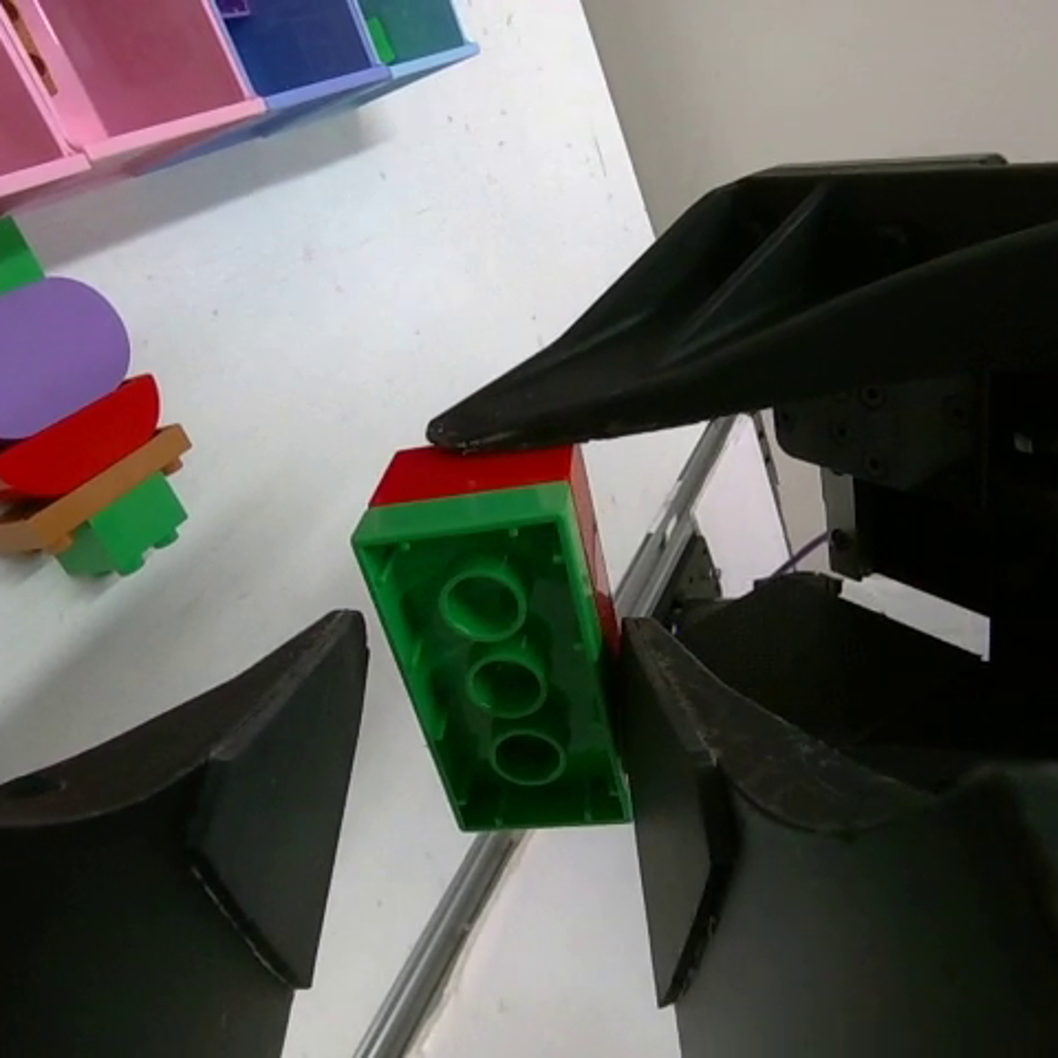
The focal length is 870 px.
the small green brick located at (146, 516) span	4cm.
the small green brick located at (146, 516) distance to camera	28cm.
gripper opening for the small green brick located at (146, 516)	2cm.
